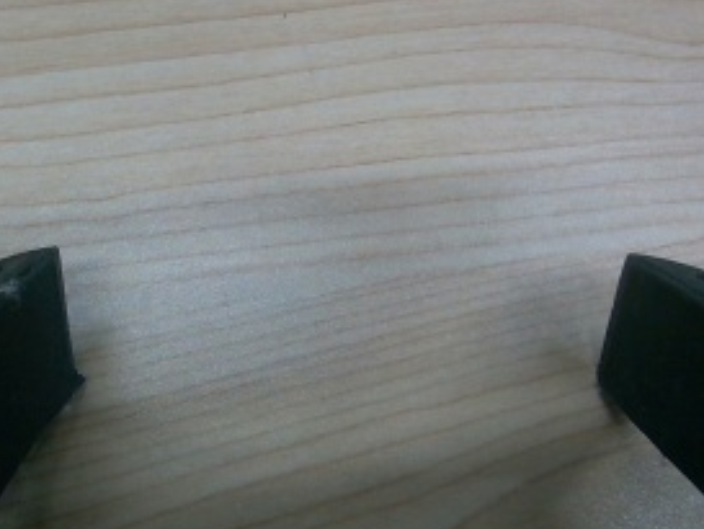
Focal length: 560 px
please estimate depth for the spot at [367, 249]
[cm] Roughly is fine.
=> 11cm
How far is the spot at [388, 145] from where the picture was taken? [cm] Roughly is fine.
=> 12cm
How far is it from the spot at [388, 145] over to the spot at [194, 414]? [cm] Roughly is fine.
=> 7cm
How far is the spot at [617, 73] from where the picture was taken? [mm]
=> 138mm
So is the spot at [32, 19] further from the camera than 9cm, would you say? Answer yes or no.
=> yes
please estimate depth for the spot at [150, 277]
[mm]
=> 107mm
